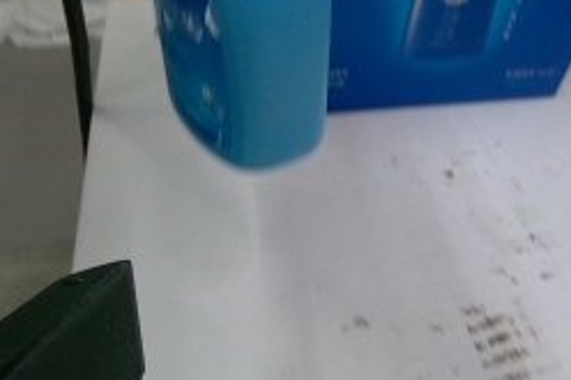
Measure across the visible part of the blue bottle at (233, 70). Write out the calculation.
True span ≈ 5.2 cm
Endpoints: (166, 70), (328, 70)
Span in the image = 328 − 166 = 162 px
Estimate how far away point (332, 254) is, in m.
0.317
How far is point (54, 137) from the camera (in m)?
1.387
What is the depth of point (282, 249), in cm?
31.6
